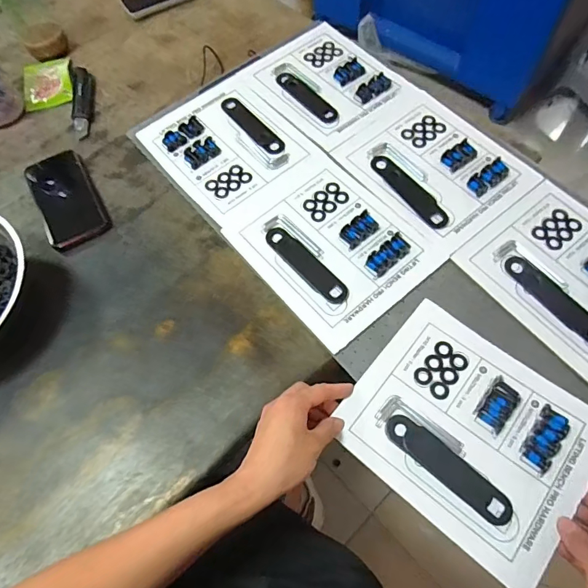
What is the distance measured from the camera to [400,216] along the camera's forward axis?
1.835 ft

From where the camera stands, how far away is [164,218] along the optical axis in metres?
0.588

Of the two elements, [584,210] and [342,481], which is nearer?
[584,210]

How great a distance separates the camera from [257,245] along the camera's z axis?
0.554 meters

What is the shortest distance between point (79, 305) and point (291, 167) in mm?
334

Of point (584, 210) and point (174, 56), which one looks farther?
point (174, 56)

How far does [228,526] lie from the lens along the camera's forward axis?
13.28 inches

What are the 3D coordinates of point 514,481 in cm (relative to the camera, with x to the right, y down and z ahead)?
(21.0, 17.9, 41.2)

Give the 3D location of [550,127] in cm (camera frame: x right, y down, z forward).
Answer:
(97.6, -63.5, 164.1)

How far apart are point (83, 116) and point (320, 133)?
0.384 m

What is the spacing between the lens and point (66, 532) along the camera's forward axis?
427 mm

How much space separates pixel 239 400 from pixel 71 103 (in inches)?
22.91

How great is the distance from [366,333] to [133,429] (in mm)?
277

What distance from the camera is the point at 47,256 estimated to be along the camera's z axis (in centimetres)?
56.2

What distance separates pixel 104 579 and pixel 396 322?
35.9 centimetres

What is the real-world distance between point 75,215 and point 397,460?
507 millimetres

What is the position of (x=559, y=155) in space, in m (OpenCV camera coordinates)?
(0.946, -0.492, 1.540)

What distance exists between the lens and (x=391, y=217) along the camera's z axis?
56.0 centimetres

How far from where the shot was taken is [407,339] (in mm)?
487

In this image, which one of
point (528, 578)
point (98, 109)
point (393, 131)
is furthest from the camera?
point (98, 109)

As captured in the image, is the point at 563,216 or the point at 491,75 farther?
the point at 491,75

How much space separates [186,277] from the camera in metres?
0.552

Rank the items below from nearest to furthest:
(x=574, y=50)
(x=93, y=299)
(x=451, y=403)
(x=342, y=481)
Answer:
(x=451, y=403) < (x=93, y=299) < (x=342, y=481) < (x=574, y=50)
